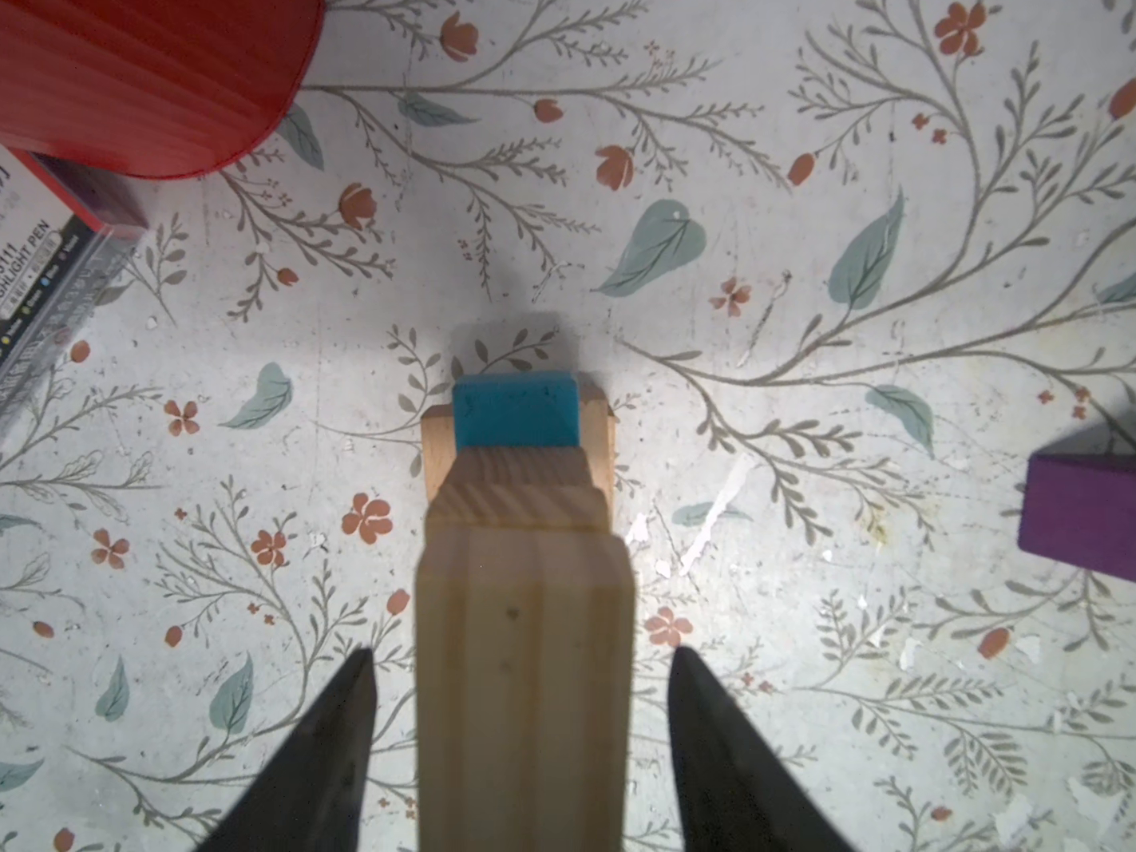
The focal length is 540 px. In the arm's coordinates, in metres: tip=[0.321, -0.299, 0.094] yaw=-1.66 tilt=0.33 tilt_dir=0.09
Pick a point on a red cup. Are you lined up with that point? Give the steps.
Red cup: at (26, 18)
Going straight down, the gripper lands at: (515, 685)
Error right in the picture ≈ -0.080 m
Error up in the picture ≈ 0.106 m
Picture right, in the arm's axes = (cos(yaw), sin(yaw)) = (cos(-1.66), sin(-1.66)) = (-0.089, -0.996)
Picture up, in the arm's axes = (-sin(yaw), cos(yaw)) = (0.996, -0.089)
Move = error right × picture right + error up × picture up = -0.080 × (-0.089, -0.996) + 0.106 × (0.996, -0.089) = (0.113, 0.070) m
New position = tip + move = (0.321, -0.299) + (0.113, 0.070) = (0.434, -0.229) m
Length of the move = √(0.113² + 0.070²) = 0.133 m
Lined up (within 0.02 m)? 0.133 ≥ 0.02, so no
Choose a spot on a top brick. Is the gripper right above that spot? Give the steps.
Top brick: at (524, 691)
Going straight down, the gripper lands at: (515, 685)
Error right in the picture ≈ 0.003 m
Error up in the picture ≈ 0.015 m
Picture right, in the arm's axes = (cos(yaw), sin(yaw)) = (cos(-1.66), sin(-1.66)) = (-0.089, -0.996)
Picture up, in the arm's axes = (-sin(yaw), cos(yaw)) = (0.996, -0.089)
Move = error right × picture right + error up × picture up = 0.003 × (-0.089, -0.996) + 0.015 × (0.996, -0.089) = (0.015, -0.004) m
New position = tip + move = (0.321, -0.299) + (0.015, -0.004) = (0.336, -0.303) m
Length of the move = √(0.015² + (-0.004)²) = 0.016 m
Lined up (within 0.02 m)? 0.016 < 0.02, so yes
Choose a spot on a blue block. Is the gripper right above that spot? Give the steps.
Blue block: at (516, 411)
Going straight down, the gripper lands at: (515, 685)
Error right in the picture ≈ -0.001 m
Error up in the picture ≈ 0.038 m
Picture right, in the arm's axes = (cos(yaw), sin(yaw)) = (cos(-1.66), sin(-1.66)) = (-0.089, -0.996)
Picture up, in the arm's axes = (-sin(yaw), cos(yaw)) = (0.996, -0.089)
Move = error right × picture right + error up × picture up = -0.001 × (-0.089, -0.996) + 0.038 × (0.996, -0.089) = (0.038, -0.002) m
New position = tip + move = (0.321, -0.299) + (0.038, -0.002) = (0.359, -0.301) m
Length of the move = √(0.038² + (-0.002)²) = 0.038 m
Lined up (within 0.02 m)? 0.038 ≥ 0.02, so no
